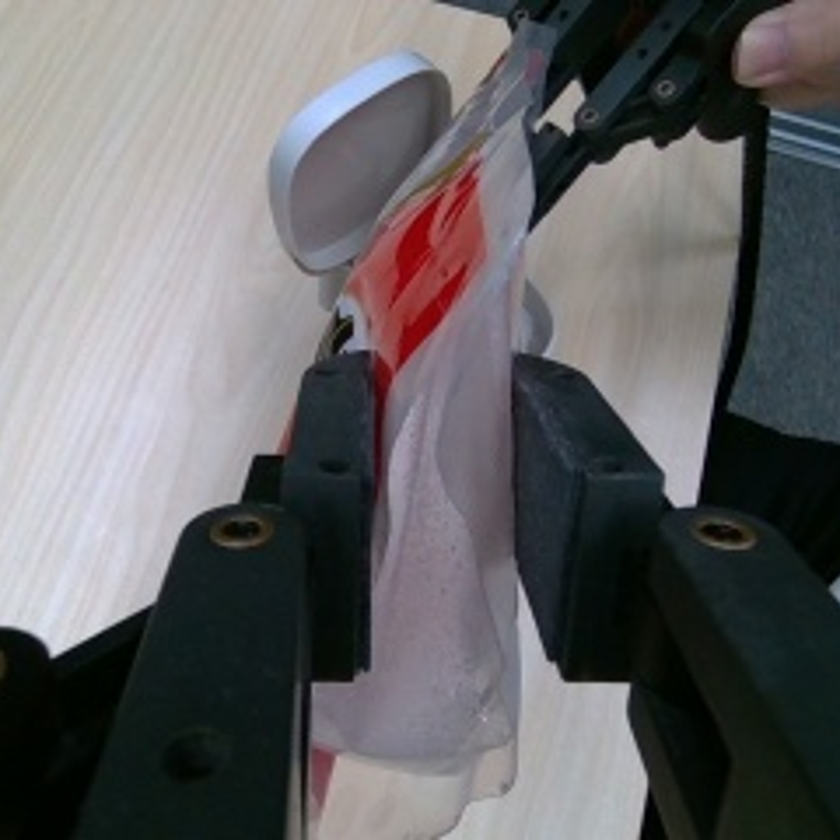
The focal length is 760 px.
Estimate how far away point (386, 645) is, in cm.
10.4
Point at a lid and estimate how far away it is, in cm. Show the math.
Pixel: (358, 134)
Edge pixels: (284, 246), (415, 56)
Span in pixels = √((415 - 284)² + (246 - 56)²) = 231 px
True span ≈ 7.5 cm
Depth = focal length × true span / span in pixels = 760 × 7.5 / 231 = 24.7 cm
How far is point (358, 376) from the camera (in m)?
0.111
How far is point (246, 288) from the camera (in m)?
0.416
